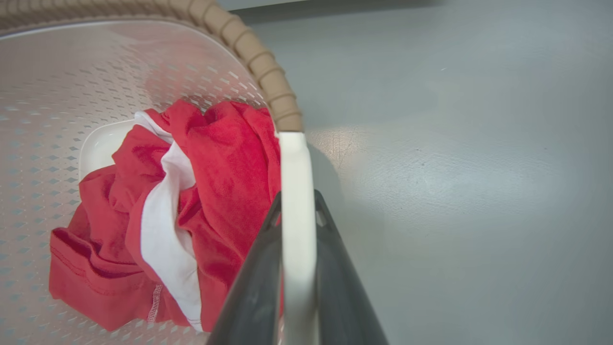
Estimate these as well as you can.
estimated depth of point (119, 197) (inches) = 6.9
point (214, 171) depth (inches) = 5.5
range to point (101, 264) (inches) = 6.9
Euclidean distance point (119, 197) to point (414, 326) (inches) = 10.6
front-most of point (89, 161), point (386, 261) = point (386, 261)
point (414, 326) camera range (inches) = 8.2
